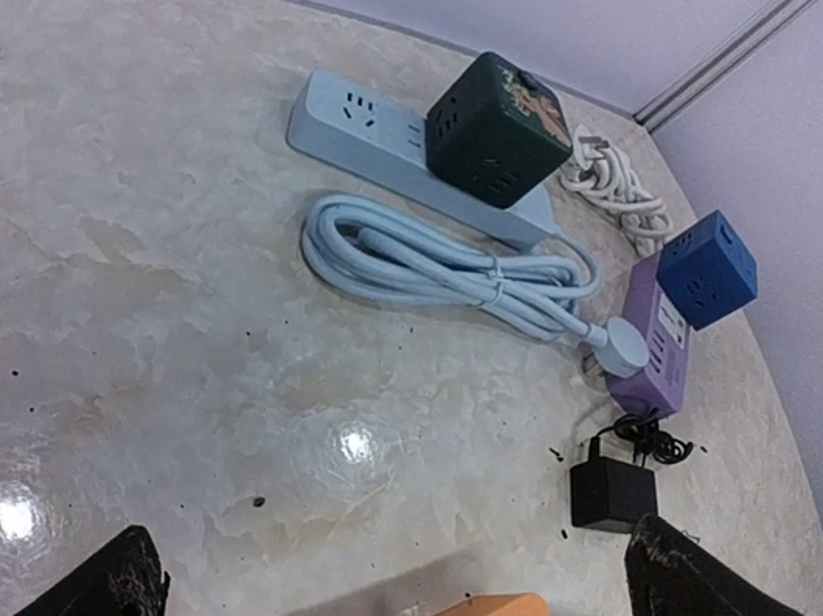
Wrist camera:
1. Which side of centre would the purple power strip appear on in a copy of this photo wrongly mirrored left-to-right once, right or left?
left
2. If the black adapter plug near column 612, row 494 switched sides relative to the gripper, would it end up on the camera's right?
no
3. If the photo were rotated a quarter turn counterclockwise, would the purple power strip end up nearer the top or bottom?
top
